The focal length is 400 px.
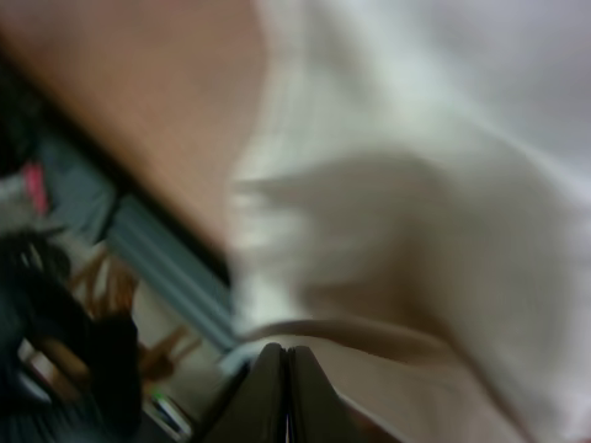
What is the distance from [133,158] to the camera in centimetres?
27.2

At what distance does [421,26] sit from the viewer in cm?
17.0

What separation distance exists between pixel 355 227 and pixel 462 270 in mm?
58

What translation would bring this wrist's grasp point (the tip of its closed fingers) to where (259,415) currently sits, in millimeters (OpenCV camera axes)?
(-3, -5, -34)

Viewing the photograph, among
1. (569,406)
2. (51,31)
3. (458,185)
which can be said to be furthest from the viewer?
(51,31)

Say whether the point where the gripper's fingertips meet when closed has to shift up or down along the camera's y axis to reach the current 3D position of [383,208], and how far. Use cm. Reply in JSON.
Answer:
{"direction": "up", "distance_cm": 4.1}

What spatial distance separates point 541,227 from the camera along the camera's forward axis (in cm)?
18.4

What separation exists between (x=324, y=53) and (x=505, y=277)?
141 mm

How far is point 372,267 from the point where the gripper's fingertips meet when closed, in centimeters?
13.5

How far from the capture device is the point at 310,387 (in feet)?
0.230

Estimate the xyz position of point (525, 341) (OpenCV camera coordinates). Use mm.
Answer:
(117, 61, 205)

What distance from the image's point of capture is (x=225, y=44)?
212 mm

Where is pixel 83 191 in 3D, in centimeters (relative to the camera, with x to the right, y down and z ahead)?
(-15.0, -2.1, 27.7)

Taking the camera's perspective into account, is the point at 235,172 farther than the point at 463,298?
Yes

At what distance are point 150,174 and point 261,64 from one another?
0.114 meters

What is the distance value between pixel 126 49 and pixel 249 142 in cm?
9.8

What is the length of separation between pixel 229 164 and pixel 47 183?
0.150 metres

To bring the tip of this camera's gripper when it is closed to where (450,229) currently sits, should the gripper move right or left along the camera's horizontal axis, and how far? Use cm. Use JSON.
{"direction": "right", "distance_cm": 7.8}

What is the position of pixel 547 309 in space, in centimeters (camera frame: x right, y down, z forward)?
(12.4, 4.3, 19.9)

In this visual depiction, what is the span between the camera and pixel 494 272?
198mm

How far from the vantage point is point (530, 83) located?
0.161m

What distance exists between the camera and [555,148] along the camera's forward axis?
168 millimetres

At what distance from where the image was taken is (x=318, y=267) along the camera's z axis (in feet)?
0.772

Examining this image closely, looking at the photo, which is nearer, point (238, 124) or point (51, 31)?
point (238, 124)

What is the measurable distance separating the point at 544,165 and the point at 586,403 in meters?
0.132

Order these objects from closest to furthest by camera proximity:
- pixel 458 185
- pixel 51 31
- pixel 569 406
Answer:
pixel 458 185
pixel 569 406
pixel 51 31
